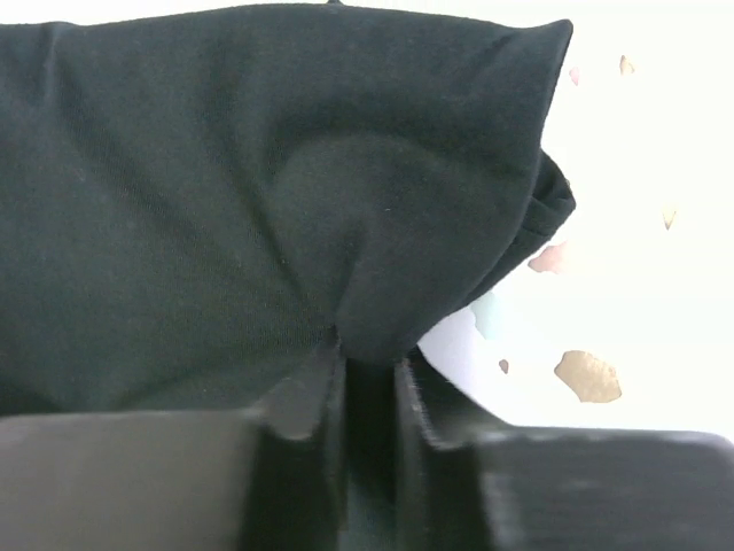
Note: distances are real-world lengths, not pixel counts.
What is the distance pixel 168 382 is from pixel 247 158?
9.0cm

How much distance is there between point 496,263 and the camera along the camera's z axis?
0.416 ft

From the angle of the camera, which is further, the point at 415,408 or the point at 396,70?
the point at 396,70

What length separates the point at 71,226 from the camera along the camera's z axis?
0.159 m

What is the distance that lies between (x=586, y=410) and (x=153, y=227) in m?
0.152

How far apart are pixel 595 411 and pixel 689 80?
0.095 m

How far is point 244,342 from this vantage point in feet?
0.503

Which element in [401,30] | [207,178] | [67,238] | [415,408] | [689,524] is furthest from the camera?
[67,238]

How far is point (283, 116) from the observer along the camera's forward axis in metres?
0.128

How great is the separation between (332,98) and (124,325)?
0.112 m

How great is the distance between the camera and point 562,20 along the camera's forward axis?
0.109 m

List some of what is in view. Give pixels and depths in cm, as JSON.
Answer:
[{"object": "black cloth", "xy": [379, 230], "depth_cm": 12.4}]

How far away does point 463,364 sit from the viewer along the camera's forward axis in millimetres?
148

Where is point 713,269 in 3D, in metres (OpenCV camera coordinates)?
(0.090, -0.004, 0.119)

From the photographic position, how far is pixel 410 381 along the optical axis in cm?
9.6

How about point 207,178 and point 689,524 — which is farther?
point 207,178

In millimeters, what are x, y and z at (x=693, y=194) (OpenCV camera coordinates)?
(82, -23, 115)

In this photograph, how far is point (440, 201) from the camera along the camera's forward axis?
12.2cm
